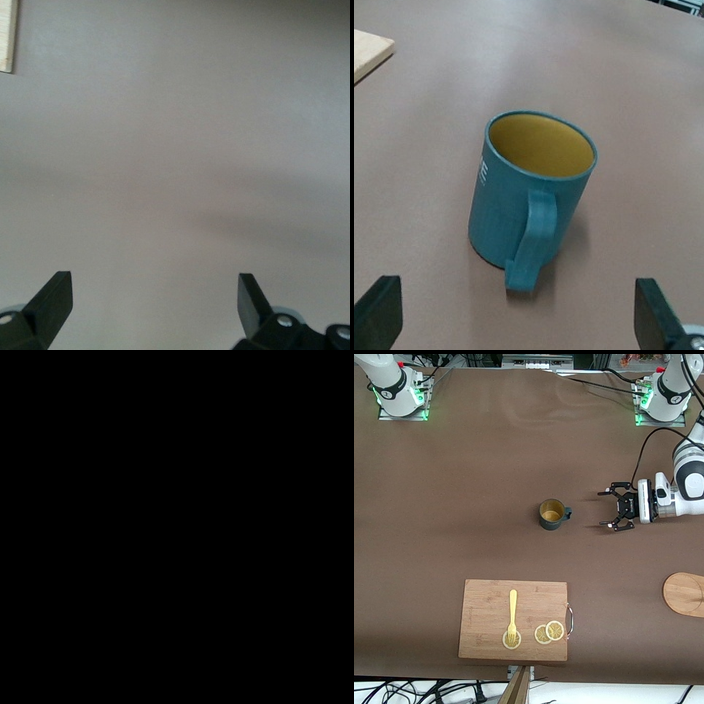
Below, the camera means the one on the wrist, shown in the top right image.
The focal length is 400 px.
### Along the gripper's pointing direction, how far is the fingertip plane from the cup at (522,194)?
0.09m

